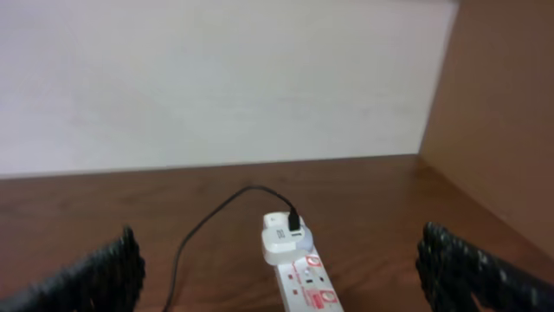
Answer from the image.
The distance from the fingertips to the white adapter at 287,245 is 0.285 m.
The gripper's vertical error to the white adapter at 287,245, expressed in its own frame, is 0.189 m down.
